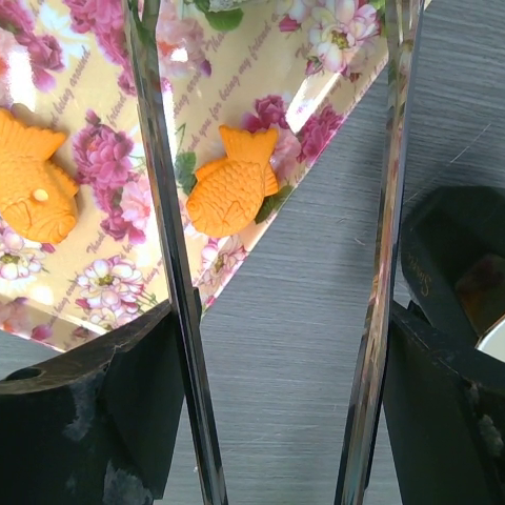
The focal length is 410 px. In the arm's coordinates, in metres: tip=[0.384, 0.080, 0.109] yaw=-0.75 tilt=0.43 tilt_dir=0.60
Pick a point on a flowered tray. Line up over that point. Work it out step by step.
Flowered tray: pixel (287, 65)
Where the gripper would land: (271, 224)
Error right in the picture: about 0.009 m
Error up in the picture: about 0.075 m
Picture right, in the arm's axes = (cos(yaw), sin(yaw)) = (cos(-0.75), sin(-0.75)) = (0.732, -0.682)
Picture up, in the arm's axes = (-sin(yaw), cos(yaw)) = (0.682, 0.732)
Move = error right * picture right + error up * picture up = 0.009 * (0.732, -0.682) + 0.075 * (0.682, 0.732) = (0.058, 0.049) m
New position = tip + move = (0.384, 0.080) + (0.058, 0.049) = (0.442, 0.129) m
Distance to move = sqrt(0.058^2 + 0.049^2) = 0.076 m
Already lined up (within 0.02 m)? 0.076 >= 0.02, so no
